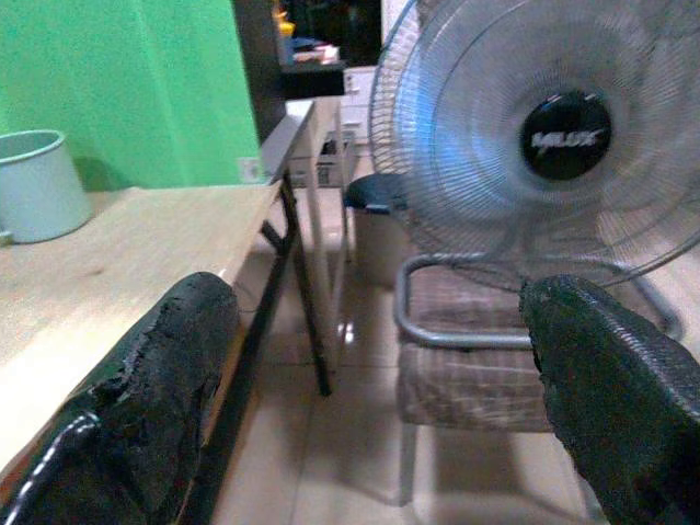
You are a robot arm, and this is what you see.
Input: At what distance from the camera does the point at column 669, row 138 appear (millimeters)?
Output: 454 millimeters.
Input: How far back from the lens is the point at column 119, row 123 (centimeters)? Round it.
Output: 44 centimeters.
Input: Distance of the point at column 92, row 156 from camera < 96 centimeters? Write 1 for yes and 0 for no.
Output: 1
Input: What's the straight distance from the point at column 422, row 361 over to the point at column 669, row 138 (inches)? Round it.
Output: 15 inches.
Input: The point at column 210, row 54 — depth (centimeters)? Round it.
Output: 40 centimeters.
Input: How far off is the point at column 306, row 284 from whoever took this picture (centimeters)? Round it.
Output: 83 centimeters.
